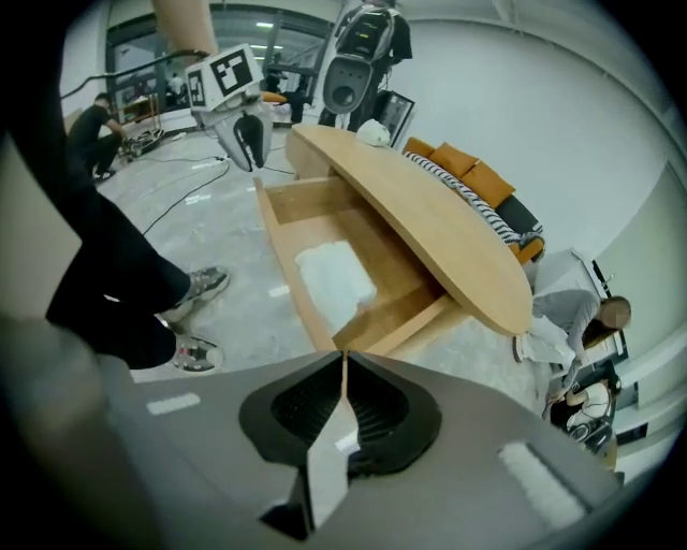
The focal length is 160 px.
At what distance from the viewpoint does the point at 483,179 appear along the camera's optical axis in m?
1.25

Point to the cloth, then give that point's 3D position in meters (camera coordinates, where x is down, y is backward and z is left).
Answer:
(334, 278), at (0.007, -0.200, 0.014)

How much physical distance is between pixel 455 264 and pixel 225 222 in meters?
0.88

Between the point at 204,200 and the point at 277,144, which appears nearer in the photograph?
the point at 204,200

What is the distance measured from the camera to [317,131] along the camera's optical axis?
46.3cm

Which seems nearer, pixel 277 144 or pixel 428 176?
pixel 428 176

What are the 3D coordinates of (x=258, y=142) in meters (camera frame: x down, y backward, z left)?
(-0.220, -0.208, 0.146)

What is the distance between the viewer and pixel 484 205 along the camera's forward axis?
111.6cm

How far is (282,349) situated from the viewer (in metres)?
0.45

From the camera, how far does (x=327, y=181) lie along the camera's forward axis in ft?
1.03

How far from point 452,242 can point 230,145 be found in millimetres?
366

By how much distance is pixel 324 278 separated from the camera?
0.647 feet

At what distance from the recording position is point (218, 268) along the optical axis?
1.683 ft

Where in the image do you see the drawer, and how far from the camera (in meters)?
(321, 231), 0.320 meters

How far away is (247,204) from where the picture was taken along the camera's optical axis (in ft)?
2.50

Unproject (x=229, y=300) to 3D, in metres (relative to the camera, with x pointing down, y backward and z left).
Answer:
(0.091, -0.482, 0.398)

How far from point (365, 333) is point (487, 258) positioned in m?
0.28

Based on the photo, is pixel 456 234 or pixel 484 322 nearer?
pixel 484 322

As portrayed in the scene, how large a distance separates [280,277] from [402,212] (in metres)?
0.50
